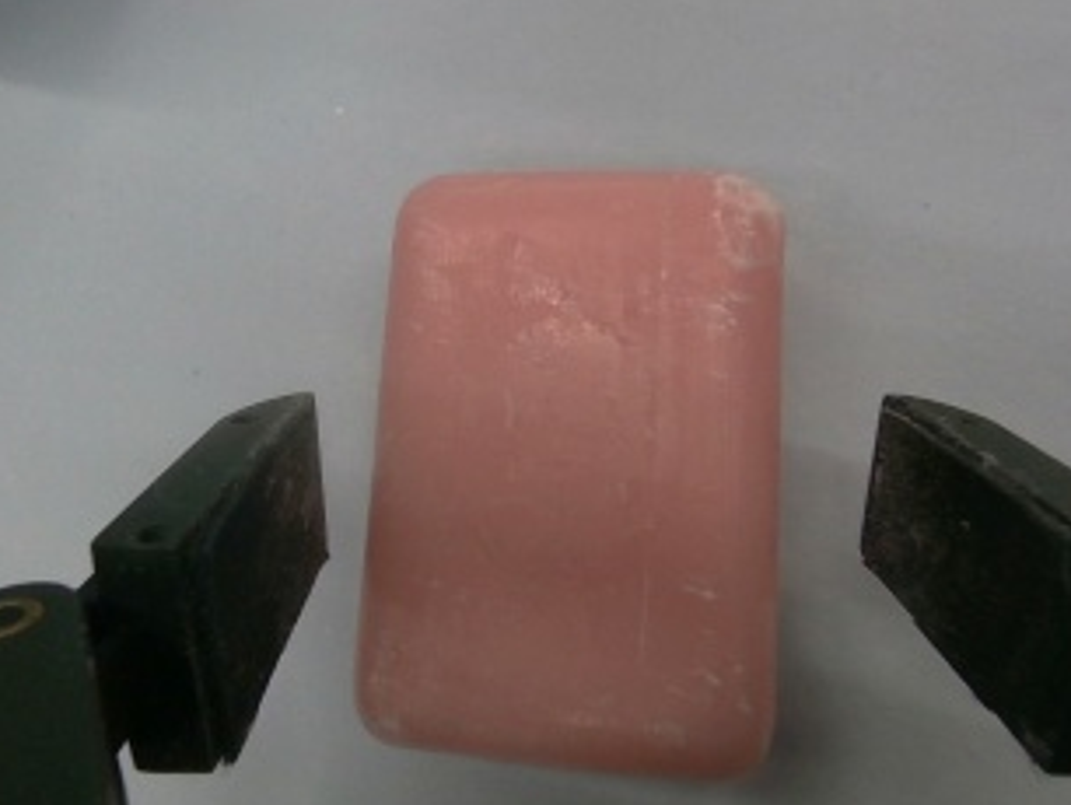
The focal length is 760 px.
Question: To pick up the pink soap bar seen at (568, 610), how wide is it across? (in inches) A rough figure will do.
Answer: 2 inches.

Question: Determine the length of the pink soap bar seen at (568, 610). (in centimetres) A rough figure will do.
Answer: 7 centimetres.

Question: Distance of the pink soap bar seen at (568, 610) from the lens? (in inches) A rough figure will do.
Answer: 4 inches.

